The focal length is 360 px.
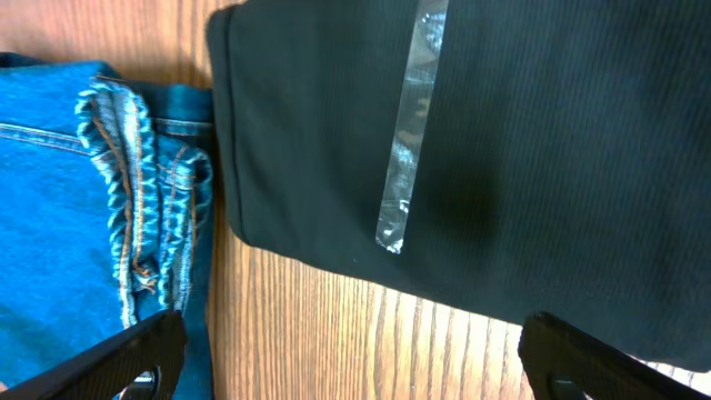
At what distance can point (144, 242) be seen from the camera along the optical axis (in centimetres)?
21.5

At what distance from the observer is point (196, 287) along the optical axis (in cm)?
24.2

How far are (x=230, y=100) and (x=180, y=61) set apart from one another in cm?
7.3

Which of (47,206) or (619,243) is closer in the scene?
(619,243)

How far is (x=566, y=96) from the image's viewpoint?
5.15 inches

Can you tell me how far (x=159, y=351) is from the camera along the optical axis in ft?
0.272

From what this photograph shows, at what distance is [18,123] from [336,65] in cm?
21.7

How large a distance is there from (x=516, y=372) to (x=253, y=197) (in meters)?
0.171

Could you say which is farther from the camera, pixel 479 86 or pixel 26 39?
pixel 26 39

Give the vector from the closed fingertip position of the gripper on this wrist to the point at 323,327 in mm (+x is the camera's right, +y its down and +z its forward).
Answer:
(-19, 51, 145)

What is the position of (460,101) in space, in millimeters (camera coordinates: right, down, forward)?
(43, -39, 145)

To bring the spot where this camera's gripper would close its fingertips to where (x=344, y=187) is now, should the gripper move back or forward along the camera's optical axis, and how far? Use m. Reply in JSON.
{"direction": "forward", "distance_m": 0.075}

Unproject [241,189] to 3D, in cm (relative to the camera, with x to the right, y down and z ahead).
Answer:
(-5.8, -0.5, 19.0)

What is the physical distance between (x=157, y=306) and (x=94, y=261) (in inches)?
2.48

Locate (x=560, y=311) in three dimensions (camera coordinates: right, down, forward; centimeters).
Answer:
(8.6, 4.7, 14.8)

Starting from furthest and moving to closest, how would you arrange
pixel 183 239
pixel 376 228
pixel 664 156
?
1. pixel 183 239
2. pixel 376 228
3. pixel 664 156

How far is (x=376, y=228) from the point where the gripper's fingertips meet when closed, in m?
0.081

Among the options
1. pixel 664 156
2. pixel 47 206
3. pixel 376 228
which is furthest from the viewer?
pixel 47 206

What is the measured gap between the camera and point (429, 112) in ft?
0.492

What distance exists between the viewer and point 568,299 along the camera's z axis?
0.146m

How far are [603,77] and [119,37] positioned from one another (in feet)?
0.916

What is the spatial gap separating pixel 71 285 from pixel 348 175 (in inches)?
9.73

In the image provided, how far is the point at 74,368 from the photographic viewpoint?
2.42 inches

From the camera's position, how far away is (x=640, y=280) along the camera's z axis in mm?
135

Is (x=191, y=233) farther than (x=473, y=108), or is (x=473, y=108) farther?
(x=191, y=233)

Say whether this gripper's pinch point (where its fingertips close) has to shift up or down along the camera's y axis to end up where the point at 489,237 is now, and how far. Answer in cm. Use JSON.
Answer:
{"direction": "up", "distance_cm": 1.9}

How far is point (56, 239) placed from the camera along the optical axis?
0.869ft
